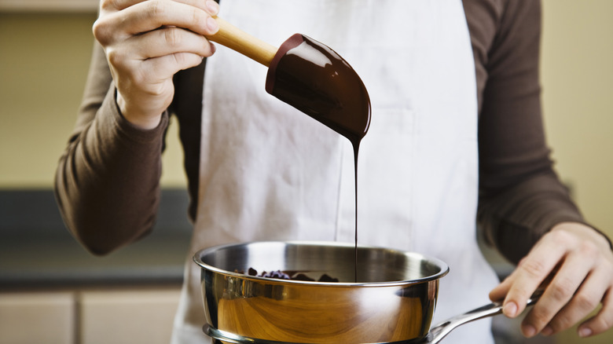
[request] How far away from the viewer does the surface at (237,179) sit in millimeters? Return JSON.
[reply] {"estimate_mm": 968}
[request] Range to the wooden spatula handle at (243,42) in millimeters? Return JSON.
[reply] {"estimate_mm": 755}
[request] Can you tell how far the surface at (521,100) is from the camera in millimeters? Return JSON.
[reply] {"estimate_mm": 1074}
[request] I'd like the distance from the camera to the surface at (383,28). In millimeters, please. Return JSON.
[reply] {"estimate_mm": 977}
